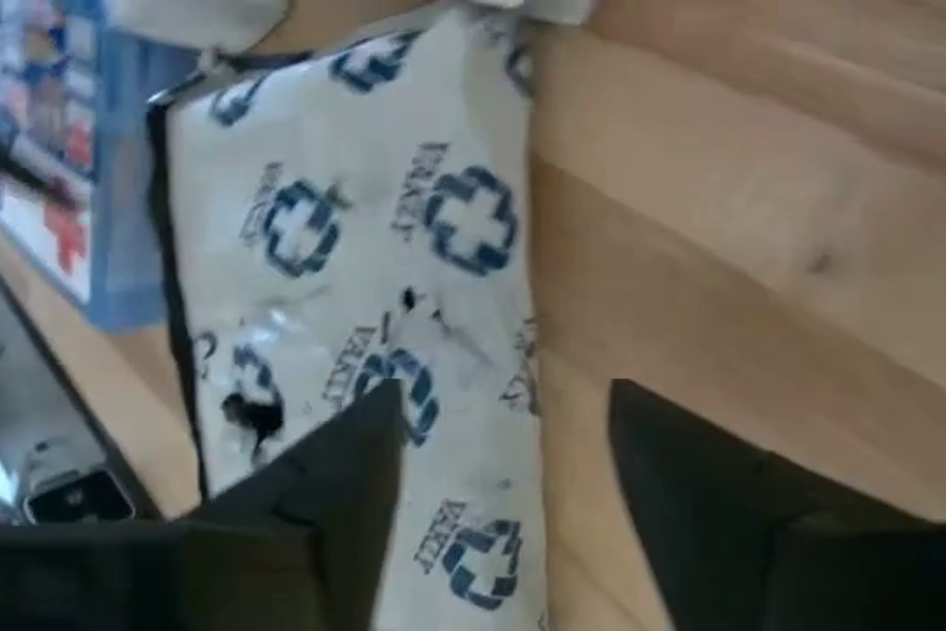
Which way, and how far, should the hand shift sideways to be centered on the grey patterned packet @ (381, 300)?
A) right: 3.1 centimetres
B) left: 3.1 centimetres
B
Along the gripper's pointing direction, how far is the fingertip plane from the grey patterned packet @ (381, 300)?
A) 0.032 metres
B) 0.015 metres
A
